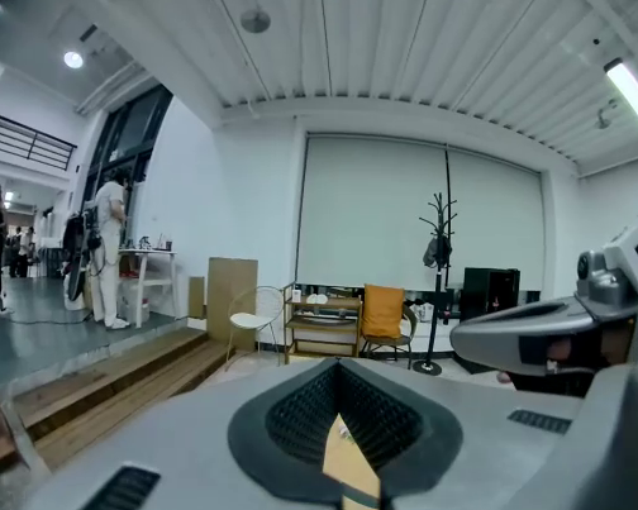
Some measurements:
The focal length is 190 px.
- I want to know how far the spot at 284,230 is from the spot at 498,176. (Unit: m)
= 2.88
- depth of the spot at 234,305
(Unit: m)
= 2.01
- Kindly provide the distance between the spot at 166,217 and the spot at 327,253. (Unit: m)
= 2.22
